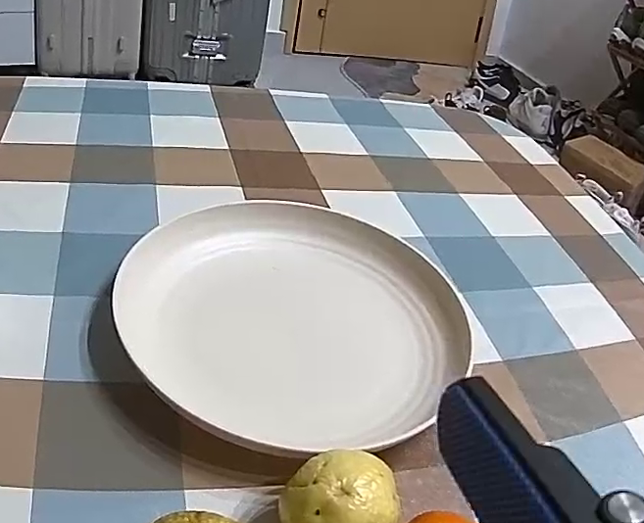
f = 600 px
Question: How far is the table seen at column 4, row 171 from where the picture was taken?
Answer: 472 mm.

